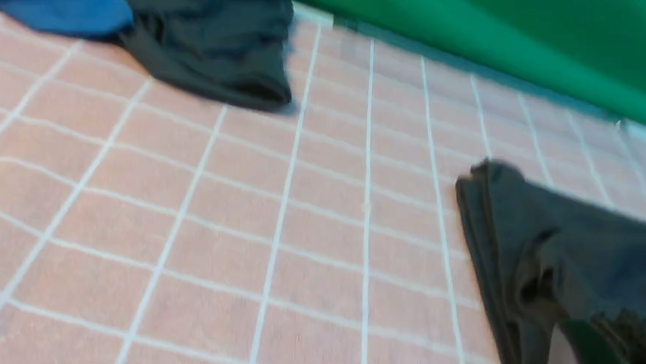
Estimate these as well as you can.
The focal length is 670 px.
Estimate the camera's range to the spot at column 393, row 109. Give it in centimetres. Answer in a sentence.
The spot at column 393, row 109 has a depth from the camera of 51.0 centimetres.
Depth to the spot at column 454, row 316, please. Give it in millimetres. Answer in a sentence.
Seen from the camera, the spot at column 454, row 316 lies at a depth of 336 millimetres.
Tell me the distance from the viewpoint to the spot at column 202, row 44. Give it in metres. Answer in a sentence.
From the lens, the spot at column 202, row 44 is about 0.469 metres away.
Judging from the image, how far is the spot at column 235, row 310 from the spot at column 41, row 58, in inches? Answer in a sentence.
The direct distance between the spot at column 235, row 310 and the spot at column 41, row 58 works out to 8.4 inches.
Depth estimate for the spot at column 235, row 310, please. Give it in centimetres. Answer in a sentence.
The range from the camera to the spot at column 235, row 310 is 29.1 centimetres.
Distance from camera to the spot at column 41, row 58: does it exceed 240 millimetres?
yes
